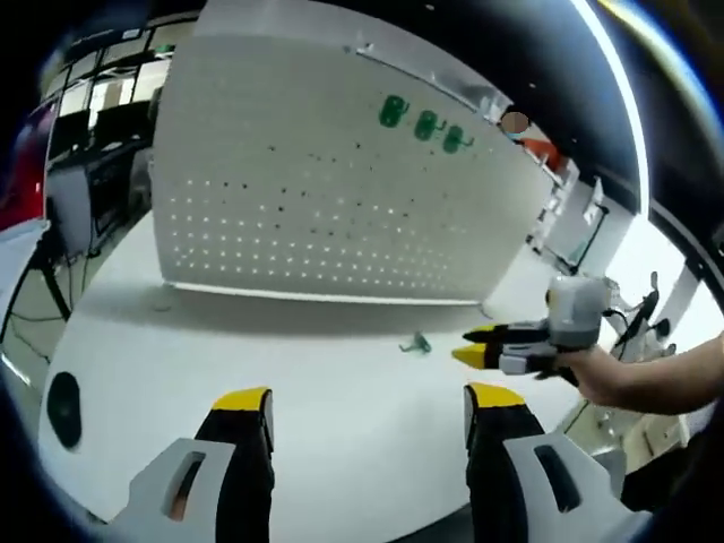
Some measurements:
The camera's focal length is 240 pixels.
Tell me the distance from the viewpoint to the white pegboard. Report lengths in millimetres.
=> Approximately 259 mm.
